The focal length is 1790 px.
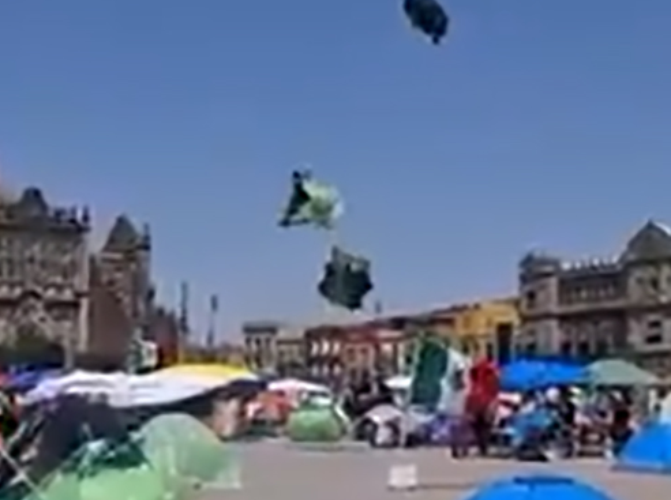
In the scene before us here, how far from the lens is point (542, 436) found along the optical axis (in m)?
34.3

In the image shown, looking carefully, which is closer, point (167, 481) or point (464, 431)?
point (167, 481)

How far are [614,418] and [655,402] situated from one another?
3749 millimetres

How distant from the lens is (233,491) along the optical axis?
74.9 feet

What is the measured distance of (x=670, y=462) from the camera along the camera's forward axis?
27.3 m

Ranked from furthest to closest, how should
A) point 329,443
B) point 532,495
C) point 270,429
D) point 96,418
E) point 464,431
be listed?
point 270,429, point 329,443, point 464,431, point 96,418, point 532,495

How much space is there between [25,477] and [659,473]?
38.9 ft

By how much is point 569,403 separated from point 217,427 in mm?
10343

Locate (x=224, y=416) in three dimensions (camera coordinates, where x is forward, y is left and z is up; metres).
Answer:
(47.88, 2.98, -4.46)

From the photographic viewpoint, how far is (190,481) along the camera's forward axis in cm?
2089

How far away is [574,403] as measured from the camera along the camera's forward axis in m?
40.2

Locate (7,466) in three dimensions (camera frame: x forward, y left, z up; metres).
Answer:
(20.53, 3.78, -2.50)

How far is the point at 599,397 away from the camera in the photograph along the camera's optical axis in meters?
46.1

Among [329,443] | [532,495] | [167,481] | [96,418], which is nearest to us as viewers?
[532,495]

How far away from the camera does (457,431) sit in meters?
35.3

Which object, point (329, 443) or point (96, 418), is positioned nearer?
point (96, 418)

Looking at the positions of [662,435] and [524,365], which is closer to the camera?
[662,435]

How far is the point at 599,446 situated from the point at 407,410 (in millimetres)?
6921

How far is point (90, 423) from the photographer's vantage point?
20644 millimetres

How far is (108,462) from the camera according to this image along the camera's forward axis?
15793 millimetres

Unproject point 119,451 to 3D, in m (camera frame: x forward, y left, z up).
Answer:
(16.18, 1.96, -1.83)

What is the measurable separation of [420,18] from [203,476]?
860 centimetres

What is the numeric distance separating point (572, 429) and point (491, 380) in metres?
2.71
